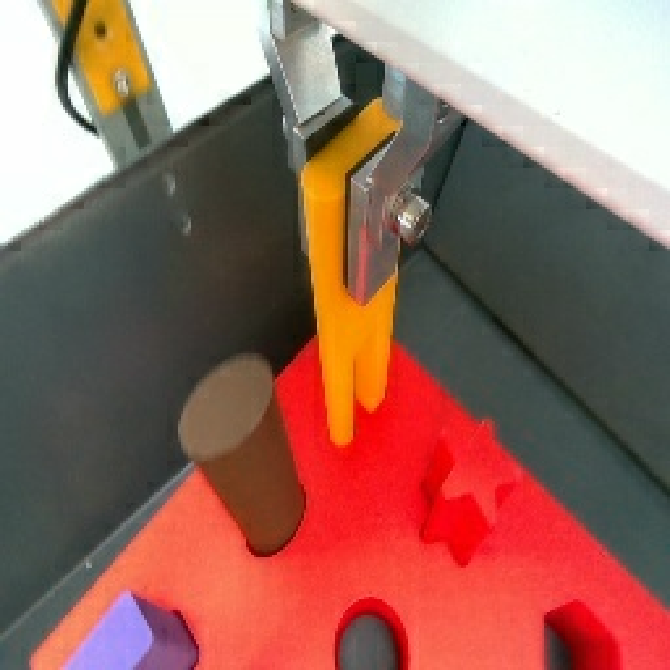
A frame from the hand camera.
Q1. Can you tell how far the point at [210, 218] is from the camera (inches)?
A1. Depth: 9.4 in.

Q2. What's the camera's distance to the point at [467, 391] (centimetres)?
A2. 30.1 cm, roughly.

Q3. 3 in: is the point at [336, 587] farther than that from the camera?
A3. yes

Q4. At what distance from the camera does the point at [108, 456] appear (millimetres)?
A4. Approximately 250 mm.

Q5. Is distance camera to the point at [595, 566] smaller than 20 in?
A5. yes

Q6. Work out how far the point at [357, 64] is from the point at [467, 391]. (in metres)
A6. Around 0.185 m, point to point.

